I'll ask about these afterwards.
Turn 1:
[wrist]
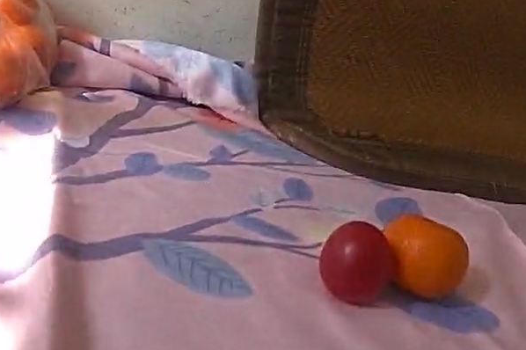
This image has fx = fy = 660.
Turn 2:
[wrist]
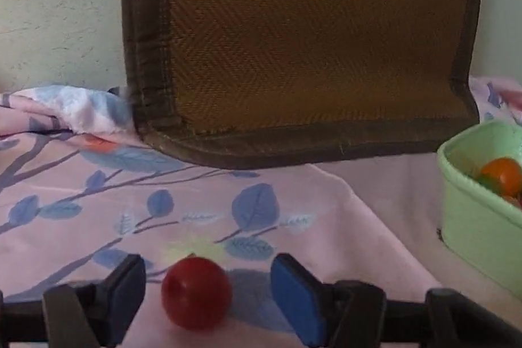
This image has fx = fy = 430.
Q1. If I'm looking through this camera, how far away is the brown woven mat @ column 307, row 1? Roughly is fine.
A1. 13 inches

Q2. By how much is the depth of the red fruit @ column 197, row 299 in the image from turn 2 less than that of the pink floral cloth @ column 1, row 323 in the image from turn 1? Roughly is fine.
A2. 1 inch

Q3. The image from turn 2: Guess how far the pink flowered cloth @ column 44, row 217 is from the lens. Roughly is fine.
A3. 9 inches

